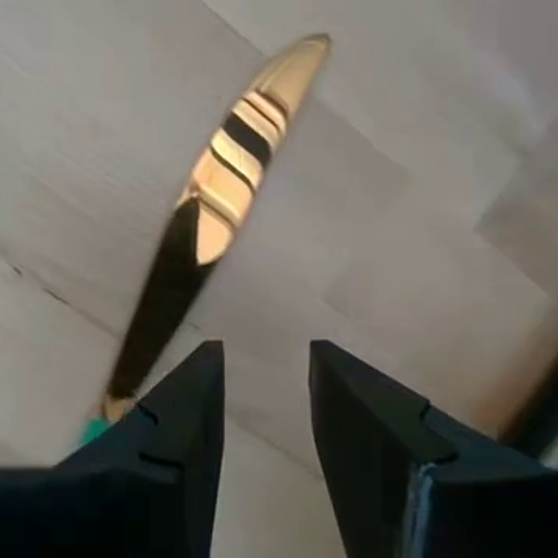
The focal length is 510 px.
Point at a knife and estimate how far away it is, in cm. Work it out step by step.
Position in the image: (216, 200)
Edge pixels: (170, 220), (227, 248)
Size in pixels = √((227 - 170)² + (248 - 220)²) = 64 px
Actual size ≈ 1.9 cm
Depth = focal length × actual size / size in pixels = 510 × 1.9 / 64 = 15.1 cm
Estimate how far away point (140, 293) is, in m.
0.15
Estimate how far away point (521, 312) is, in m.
0.17
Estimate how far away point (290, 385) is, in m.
0.16
